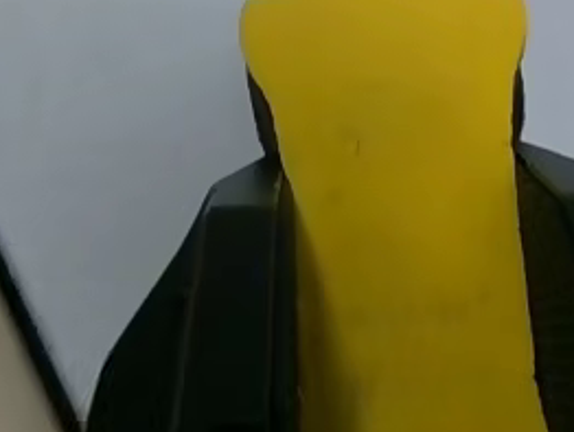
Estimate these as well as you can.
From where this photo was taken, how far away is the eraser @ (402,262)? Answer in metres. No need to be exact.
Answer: 0.09 metres
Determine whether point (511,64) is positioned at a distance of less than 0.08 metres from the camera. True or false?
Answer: false
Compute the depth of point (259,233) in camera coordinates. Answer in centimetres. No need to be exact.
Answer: 8 centimetres
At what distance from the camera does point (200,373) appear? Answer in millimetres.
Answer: 67 millimetres
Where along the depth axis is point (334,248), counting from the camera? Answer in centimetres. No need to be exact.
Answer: 9 centimetres
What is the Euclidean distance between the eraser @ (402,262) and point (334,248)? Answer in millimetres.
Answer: 7 millimetres
